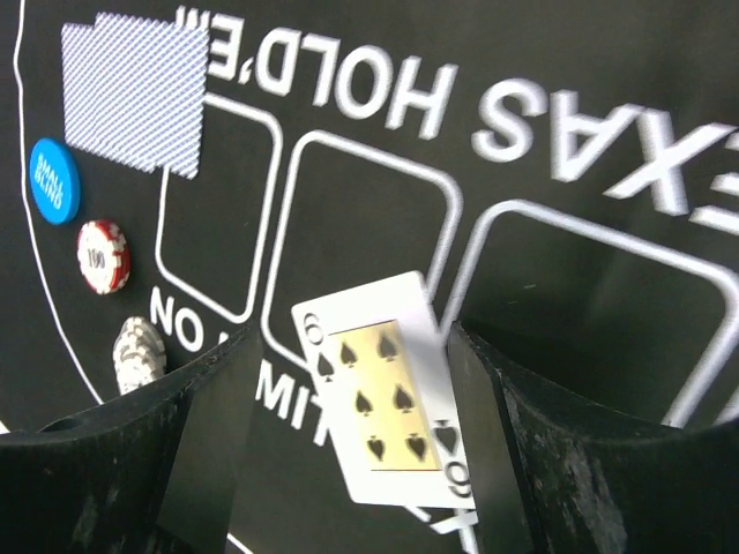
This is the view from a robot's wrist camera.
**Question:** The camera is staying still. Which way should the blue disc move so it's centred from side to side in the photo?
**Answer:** right

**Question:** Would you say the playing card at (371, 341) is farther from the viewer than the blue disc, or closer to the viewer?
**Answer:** closer

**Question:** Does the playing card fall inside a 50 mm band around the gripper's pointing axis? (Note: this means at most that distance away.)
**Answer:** Yes.

